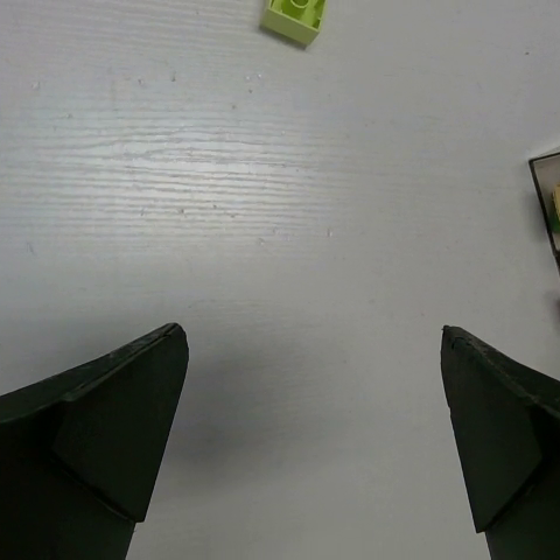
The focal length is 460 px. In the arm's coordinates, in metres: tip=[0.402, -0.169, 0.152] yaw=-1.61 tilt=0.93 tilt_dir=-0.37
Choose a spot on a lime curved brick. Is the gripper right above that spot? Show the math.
Lime curved brick: pixel (292, 18)
Where the gripper would land: (231, 307)
Gap right in the image: about 0.028 m
Gap up in the image: about 0.162 m
Image right, in the arm's axes = (cos(yaw), sin(yaw)) = (cos(-1.61), sin(-1.61)) = (-0.039, -0.999)
Image up, in the arm's axes = (-sin(yaw), cos(yaw)) = (0.999, -0.039)
Move = gap right * image right + gap up * image up = 0.028 * (-0.039, -0.999) + 0.162 * (0.999, -0.039) = (0.161, -0.034) m
Goal = tip + move = (0.402, -0.169) + (0.161, -0.034) = (0.563, -0.203) m
Distance to move = sqrt(0.161^2 + (-0.034)^2) = 0.165 m
Lined up (within 0.02 m)? 0.165 >= 0.02, so no
